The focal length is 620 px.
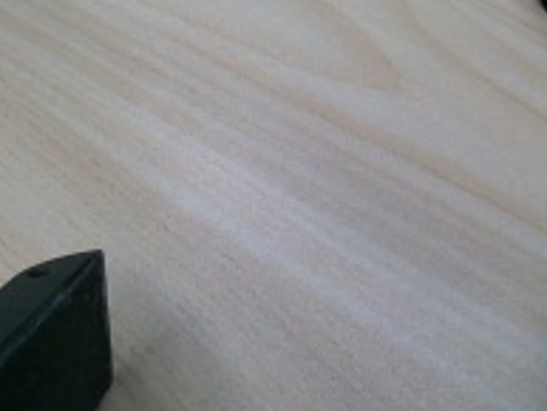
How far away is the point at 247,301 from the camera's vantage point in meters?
0.11

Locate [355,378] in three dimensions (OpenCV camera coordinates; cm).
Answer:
(1.4, 2.9, 10.1)

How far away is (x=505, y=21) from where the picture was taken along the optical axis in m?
0.14

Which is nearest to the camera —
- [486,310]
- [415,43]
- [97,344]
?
[97,344]

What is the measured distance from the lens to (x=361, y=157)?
124 mm

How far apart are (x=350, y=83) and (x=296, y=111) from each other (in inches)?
0.55

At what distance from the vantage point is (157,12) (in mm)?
147

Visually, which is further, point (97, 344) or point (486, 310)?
point (486, 310)

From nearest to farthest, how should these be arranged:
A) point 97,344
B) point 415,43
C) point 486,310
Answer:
point 97,344 < point 486,310 < point 415,43

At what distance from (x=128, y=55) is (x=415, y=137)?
0.07 m

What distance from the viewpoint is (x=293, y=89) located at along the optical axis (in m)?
0.13

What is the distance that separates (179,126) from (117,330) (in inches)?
1.76

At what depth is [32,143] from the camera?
129 mm

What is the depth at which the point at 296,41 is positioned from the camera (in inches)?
5.56

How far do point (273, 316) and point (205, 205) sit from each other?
1.03 inches

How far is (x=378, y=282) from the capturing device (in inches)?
4.33

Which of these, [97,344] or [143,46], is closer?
[97,344]

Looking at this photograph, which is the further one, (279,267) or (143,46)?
(143,46)

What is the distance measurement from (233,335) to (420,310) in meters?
0.03

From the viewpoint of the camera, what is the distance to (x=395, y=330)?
0.10 m

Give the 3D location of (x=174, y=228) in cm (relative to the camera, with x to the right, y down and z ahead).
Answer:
(-1.9, 0.4, 11.8)

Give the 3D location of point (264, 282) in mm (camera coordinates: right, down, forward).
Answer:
(-1, 14, 111)

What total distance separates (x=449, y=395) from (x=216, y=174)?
60 millimetres
